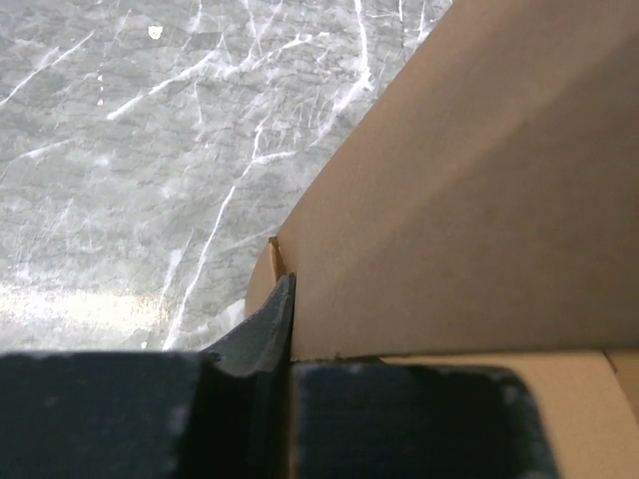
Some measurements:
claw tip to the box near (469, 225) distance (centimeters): 9.0
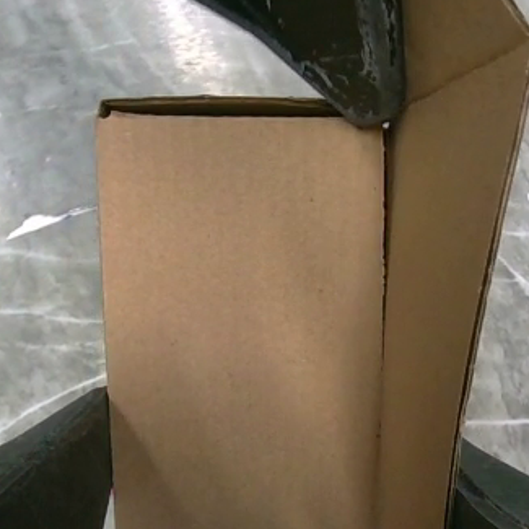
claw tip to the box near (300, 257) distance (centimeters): 3.8
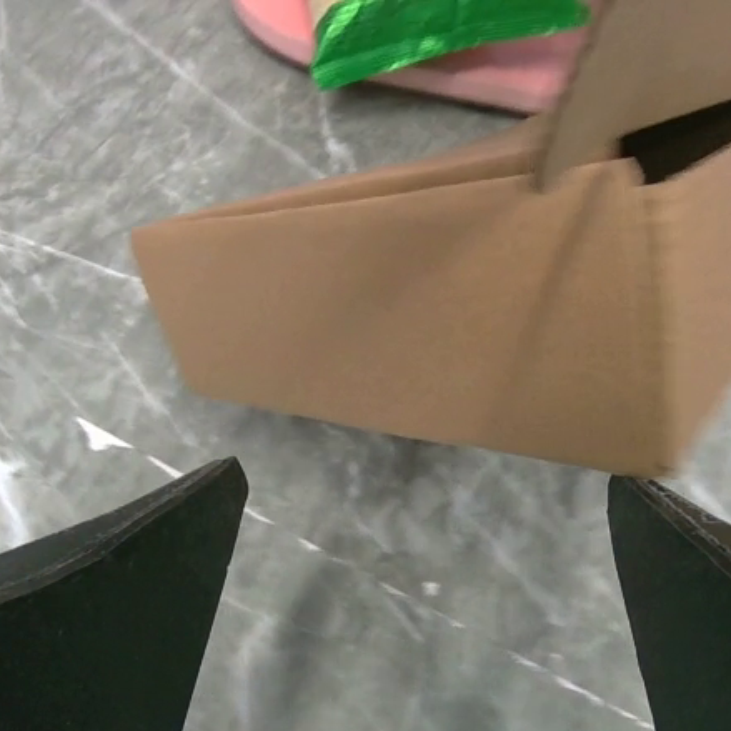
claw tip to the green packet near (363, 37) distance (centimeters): 33.6
